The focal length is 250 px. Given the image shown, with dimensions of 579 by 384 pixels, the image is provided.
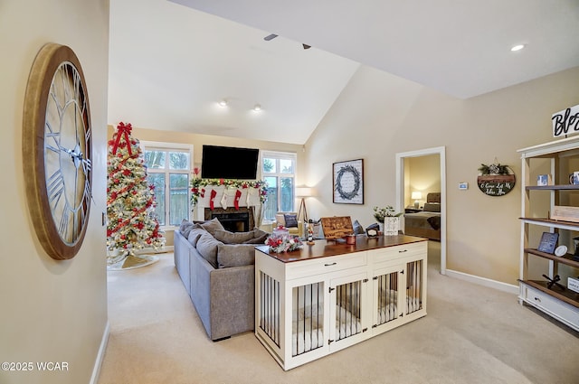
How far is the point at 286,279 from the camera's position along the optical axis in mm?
1965

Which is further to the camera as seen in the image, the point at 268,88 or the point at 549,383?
the point at 268,88

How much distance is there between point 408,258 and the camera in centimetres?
270

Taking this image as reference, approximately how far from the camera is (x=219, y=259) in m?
2.55

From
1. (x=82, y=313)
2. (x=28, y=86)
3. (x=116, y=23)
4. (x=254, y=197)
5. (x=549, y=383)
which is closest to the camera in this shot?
(x=28, y=86)

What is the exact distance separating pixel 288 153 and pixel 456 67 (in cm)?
518

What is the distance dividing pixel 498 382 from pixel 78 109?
334cm

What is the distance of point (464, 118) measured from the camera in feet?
13.4

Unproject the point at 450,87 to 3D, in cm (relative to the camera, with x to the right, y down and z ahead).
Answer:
(231, -151, 365)

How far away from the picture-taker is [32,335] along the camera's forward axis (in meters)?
0.89

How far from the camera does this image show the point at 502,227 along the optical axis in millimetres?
3703

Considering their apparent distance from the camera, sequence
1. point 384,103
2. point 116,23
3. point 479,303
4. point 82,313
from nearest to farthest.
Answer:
point 82,313 < point 479,303 < point 116,23 < point 384,103

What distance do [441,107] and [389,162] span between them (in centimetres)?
135

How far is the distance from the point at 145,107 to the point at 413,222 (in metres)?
7.08

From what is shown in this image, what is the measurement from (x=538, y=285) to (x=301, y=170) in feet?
19.5

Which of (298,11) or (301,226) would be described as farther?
(301,226)

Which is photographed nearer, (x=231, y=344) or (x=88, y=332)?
(x=88, y=332)

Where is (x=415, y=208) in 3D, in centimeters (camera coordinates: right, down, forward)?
(425, 55, 856)

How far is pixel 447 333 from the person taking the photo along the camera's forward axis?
2.51 metres

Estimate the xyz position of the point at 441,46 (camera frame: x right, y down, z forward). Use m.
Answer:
(1.59, -1.52, 2.66)

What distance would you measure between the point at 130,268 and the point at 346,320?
4056 mm

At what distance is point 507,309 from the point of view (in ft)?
9.98

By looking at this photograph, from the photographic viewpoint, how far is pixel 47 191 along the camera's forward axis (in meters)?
0.95
